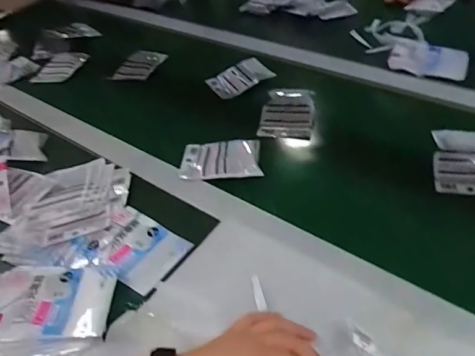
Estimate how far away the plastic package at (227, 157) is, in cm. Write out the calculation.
Edges: (180, 163), (258, 157)
Actual size ≈ 13.3 cm
Size in pixels = √((258 − 180)² + (163 − 157)²) = 78 px
Focal length ≈ 430 px
Distance = focal length × actual size / size in pixels = 430 × 13.3 / 78 = 73.3 cm
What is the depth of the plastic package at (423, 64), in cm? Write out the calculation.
Edges: (389, 54), (467, 68)
Actual size ≈ 16.3 cm
Size in pixels = √((467 − 389)² + (68 − 54)²) = 79 px
Distance = focal length × actual size / size in pixels = 430 × 16.3 / 79 = 88.7 cm
